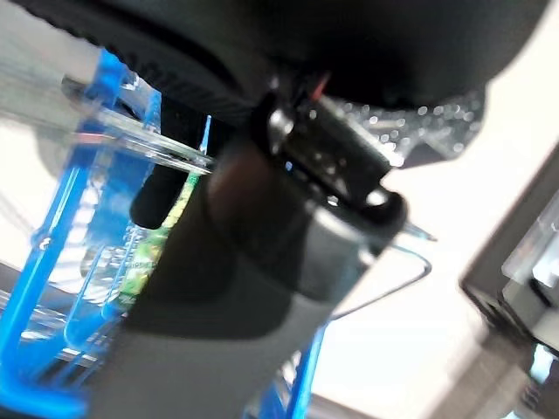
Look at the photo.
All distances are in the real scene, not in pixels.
The spot at pixel column 75, row 51 lies at a distance from the spot at pixel column 396, row 186 of about 71 cm.
For the spot at pixel column 61, row 41 versus the spot at pixel column 396, row 186, the deeper object is the spot at pixel column 396, row 186.
The z-distance from the camera to the spot at pixel column 52, row 59 is 40 cm.
The spot at pixel column 75, row 51 lies at roughly 40 cm from the camera.
The depth of the spot at pixel column 10, row 41 is 37 cm.
Between the spot at pixel column 10, row 41 and the spot at pixel column 61, row 41, the distance is 7 cm.
